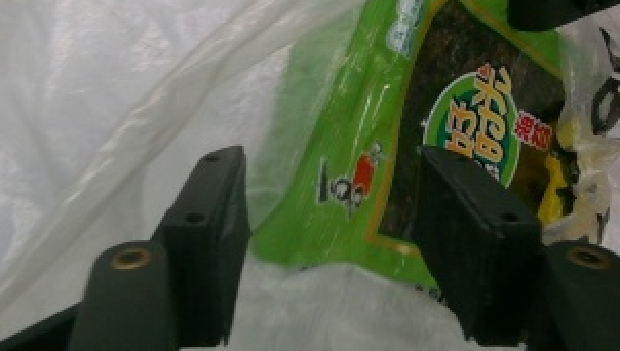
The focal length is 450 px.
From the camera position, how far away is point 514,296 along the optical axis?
74mm

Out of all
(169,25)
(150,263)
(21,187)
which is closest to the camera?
(150,263)

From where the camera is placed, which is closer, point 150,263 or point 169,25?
point 150,263

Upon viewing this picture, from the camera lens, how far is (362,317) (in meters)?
0.19

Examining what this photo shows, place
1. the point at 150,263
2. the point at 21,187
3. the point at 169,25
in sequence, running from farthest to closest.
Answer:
the point at 169,25 → the point at 21,187 → the point at 150,263

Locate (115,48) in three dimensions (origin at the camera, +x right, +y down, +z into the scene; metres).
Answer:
(-0.089, -0.058, 0.197)

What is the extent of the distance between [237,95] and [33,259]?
104mm

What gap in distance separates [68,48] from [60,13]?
1.9 centimetres

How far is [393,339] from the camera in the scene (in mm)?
190

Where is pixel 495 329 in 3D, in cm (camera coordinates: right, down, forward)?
(3.1, 2.6, 7.7)

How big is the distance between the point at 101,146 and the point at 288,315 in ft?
0.33

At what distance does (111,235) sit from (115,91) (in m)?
0.06

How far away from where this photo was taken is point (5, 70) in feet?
0.59

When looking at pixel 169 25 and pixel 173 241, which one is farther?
pixel 169 25

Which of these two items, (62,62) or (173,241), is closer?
(173,241)

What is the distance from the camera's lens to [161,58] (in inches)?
7.88

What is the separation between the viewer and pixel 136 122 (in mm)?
184

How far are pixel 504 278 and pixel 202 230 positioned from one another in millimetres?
49

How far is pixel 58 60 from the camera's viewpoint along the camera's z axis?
18.7cm

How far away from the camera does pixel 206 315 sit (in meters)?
0.08

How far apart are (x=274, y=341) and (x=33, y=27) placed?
17.0 cm

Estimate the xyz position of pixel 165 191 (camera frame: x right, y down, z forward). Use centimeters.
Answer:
(-6.1, 0.7, 18.6)

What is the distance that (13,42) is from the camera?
18.4 centimetres
